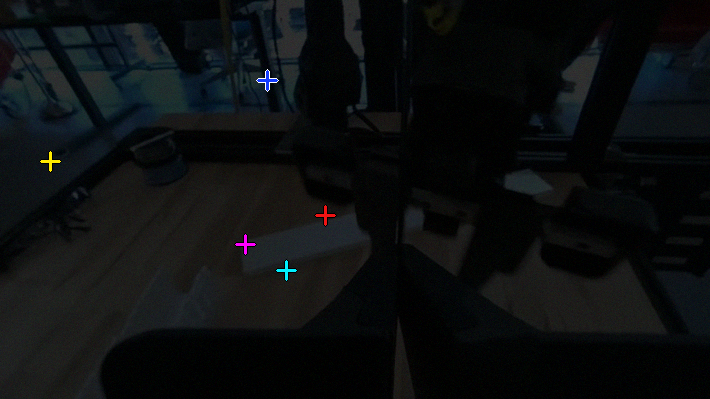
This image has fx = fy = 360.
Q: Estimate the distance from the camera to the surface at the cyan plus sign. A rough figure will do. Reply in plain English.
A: It's 413mm away.
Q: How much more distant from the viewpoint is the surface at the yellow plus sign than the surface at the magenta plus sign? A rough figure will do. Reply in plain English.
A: About 2039mm.
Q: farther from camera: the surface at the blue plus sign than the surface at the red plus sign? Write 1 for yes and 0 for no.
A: 1
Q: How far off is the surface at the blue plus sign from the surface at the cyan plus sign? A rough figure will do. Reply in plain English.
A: Around 2084mm.
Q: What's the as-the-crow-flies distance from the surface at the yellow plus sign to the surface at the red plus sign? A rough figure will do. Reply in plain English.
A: 2918mm
